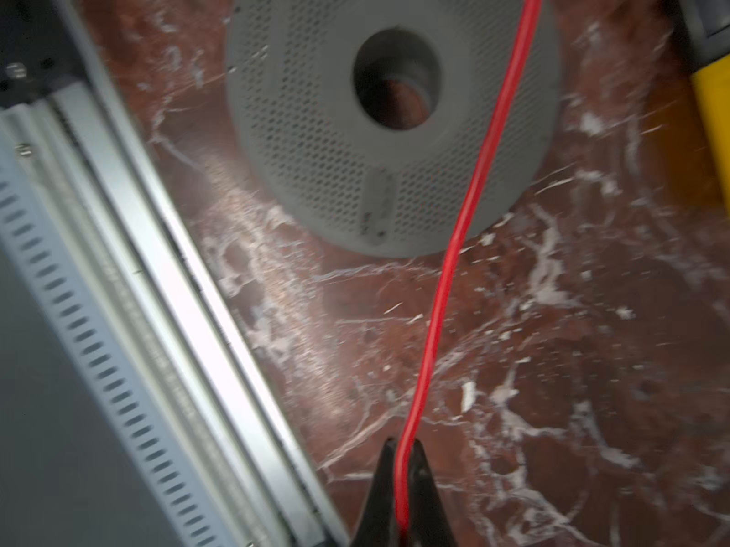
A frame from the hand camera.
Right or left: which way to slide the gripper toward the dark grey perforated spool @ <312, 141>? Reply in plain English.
Should be left.
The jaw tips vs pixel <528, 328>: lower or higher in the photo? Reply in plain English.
In the photo, the jaw tips appear lower than pixel <528, 328>.
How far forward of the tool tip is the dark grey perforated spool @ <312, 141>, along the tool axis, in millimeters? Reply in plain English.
Looks like 137 millimeters.
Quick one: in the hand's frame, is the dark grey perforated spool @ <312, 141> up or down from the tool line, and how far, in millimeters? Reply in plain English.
That's 72 millimeters up, gripper frame.
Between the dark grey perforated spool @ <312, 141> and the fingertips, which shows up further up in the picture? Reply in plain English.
The dark grey perforated spool @ <312, 141> is further up in the picture.
